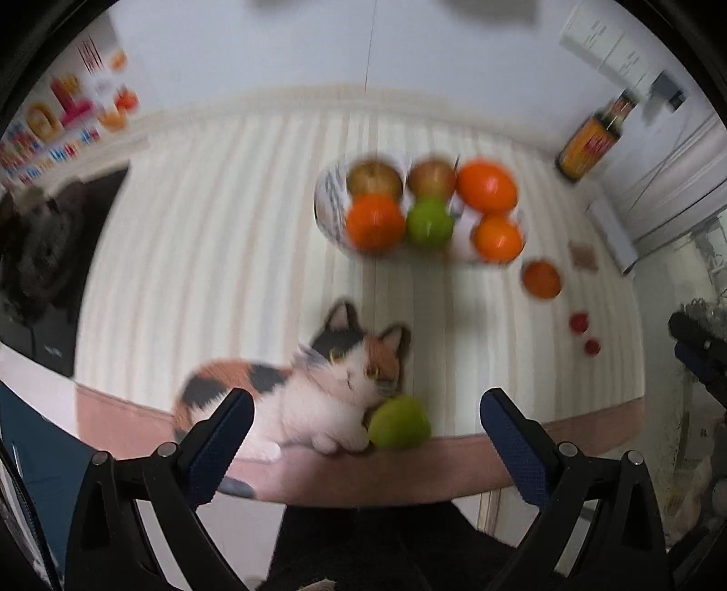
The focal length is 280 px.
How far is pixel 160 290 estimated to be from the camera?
0.947 feet

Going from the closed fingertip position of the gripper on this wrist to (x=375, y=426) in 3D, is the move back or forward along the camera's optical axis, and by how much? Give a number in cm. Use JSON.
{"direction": "forward", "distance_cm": 11.3}

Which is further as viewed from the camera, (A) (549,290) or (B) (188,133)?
(B) (188,133)

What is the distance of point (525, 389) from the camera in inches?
11.73

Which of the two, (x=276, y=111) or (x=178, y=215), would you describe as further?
(x=276, y=111)

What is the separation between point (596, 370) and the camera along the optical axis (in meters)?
0.313

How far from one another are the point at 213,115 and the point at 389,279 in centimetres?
42.7

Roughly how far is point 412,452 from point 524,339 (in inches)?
7.71

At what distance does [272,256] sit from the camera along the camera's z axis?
12.31 inches

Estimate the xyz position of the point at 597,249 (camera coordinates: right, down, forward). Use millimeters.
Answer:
(423, -108, 370)

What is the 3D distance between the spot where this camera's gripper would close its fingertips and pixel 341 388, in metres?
0.162

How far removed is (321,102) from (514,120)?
341 millimetres

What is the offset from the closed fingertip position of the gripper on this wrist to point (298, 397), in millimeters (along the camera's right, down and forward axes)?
(-70, 58, 146)

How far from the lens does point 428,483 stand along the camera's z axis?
0.863ft

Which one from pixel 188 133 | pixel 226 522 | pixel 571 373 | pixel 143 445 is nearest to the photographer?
pixel 143 445

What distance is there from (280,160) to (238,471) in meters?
0.408

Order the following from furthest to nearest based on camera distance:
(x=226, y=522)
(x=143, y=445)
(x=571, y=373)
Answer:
(x=226, y=522) > (x=571, y=373) > (x=143, y=445)

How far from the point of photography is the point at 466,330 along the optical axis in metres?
0.310

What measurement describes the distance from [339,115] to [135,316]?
0.434 metres

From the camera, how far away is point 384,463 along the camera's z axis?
266mm

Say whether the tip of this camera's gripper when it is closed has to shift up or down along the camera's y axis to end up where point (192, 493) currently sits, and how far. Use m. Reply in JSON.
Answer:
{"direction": "down", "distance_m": 0.018}

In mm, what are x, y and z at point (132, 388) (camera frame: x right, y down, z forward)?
(-300, 102, 254)

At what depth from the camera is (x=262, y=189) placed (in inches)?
13.18

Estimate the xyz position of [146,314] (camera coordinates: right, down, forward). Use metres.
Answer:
(-0.283, 0.008, 0.280)

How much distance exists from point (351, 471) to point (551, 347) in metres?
0.299

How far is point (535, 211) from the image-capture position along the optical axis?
1.213 feet

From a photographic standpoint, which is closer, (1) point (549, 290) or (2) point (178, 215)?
(1) point (549, 290)
